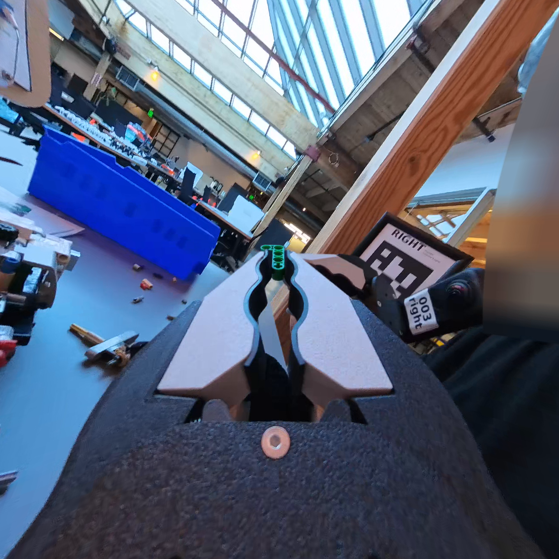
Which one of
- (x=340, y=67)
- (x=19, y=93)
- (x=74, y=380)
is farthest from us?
(x=340, y=67)

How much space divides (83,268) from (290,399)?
0.28 m

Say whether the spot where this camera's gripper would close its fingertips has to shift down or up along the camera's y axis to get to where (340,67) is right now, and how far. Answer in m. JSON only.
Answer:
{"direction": "up", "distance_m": 4.258}

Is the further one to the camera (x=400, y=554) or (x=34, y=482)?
(x=34, y=482)

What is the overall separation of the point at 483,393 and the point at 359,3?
5.45 metres

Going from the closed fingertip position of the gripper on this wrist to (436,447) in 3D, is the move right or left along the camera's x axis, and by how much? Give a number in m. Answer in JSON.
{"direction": "right", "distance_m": 0.035}

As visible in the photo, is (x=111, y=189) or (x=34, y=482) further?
(x=111, y=189)

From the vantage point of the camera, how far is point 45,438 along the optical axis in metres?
0.13

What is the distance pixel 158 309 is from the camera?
0.31 m

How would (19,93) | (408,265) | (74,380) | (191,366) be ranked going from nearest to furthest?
(191,366) → (74,380) → (19,93) → (408,265)

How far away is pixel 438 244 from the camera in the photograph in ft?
1.95

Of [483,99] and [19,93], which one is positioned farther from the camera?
[483,99]

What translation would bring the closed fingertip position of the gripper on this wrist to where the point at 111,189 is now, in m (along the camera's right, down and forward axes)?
(-0.267, -0.128, 0.219)

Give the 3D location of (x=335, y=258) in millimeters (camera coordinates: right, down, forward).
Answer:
(49, -18, 204)

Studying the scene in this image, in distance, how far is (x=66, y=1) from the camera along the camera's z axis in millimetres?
4989

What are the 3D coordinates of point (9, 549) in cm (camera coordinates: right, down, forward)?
(-10.8, 10.8, 9.4)

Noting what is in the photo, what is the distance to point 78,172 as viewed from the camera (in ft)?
1.18

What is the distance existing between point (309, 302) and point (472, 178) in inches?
126.47

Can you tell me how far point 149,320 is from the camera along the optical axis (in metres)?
0.28

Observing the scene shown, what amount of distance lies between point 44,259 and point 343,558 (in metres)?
0.21

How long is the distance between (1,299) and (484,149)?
361.3 cm

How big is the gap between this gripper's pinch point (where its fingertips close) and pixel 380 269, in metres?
0.58

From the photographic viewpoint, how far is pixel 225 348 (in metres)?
0.08

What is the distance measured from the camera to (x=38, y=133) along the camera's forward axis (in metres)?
2.84

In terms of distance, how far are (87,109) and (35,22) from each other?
5941 millimetres

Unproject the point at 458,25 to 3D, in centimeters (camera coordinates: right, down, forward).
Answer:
(161.0, -228.9, 211.4)

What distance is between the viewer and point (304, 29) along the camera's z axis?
4538 mm
